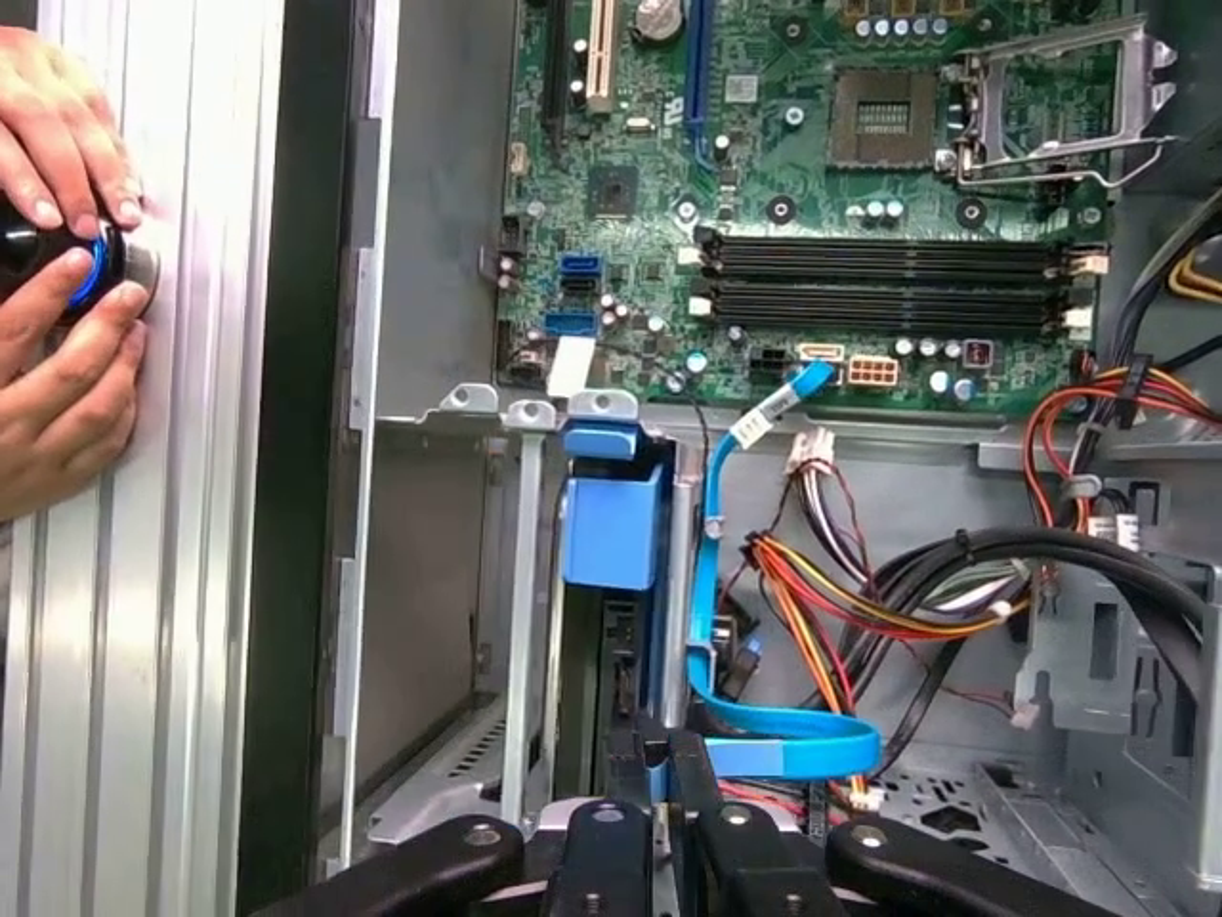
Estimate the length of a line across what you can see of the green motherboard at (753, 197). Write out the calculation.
Real span: about 24.5 cm
Edges: (507, 189), (1106, 209)
Apparent span = sqrt((1106 - 507)^2 + (209 - 189)^2) = 599 px
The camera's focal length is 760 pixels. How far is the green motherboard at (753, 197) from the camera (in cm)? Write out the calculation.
Distance from the camera = focal length * real span / apparent span = 760 * 24.5 / 599 = 31.1 cm
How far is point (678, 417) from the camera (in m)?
0.329
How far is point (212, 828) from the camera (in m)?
0.383
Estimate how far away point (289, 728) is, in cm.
18.3
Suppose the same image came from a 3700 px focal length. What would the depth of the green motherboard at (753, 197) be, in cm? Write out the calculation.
Distance from the camera = focal length * real span / apparent span = 3700 * 24.5 / 599 = 151.3 cm
